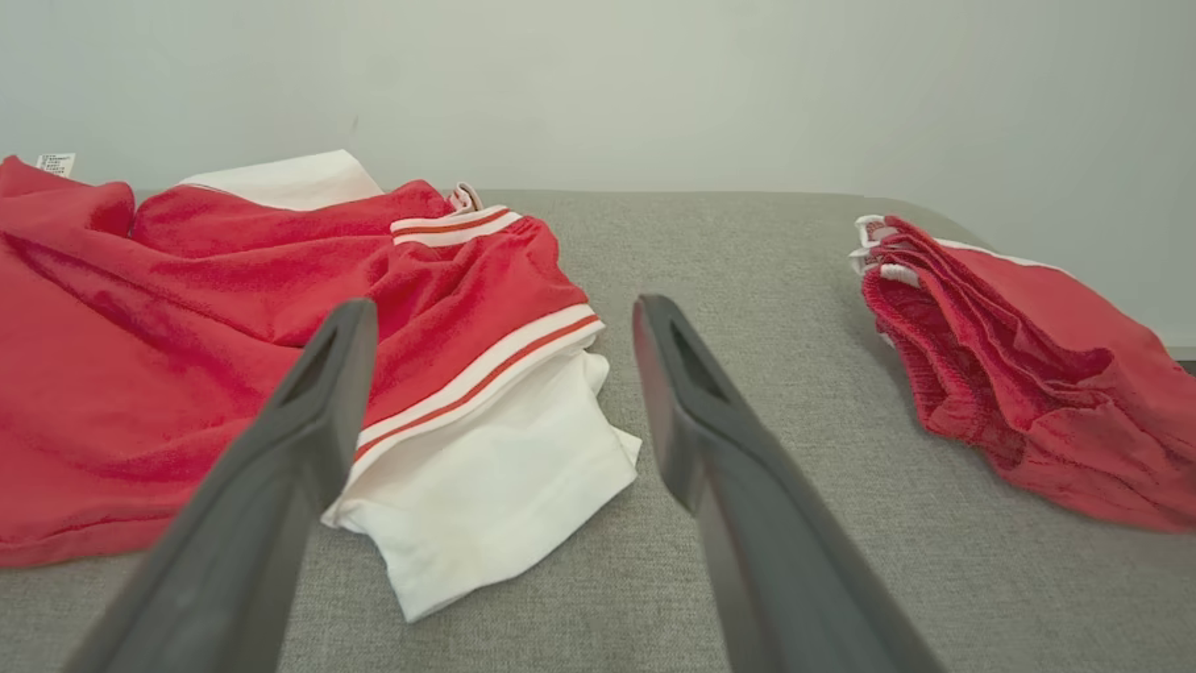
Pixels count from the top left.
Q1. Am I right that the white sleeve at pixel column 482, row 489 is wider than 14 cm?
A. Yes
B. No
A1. B. No

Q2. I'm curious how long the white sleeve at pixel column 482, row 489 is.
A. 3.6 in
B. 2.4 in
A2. A. 3.6 in

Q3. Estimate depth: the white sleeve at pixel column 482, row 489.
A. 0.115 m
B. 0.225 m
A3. B. 0.225 m

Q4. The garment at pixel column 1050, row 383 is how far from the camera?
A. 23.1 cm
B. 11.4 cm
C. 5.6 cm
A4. A. 23.1 cm

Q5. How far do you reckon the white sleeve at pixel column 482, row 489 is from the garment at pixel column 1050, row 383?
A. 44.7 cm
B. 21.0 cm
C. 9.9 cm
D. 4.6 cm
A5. B. 21.0 cm

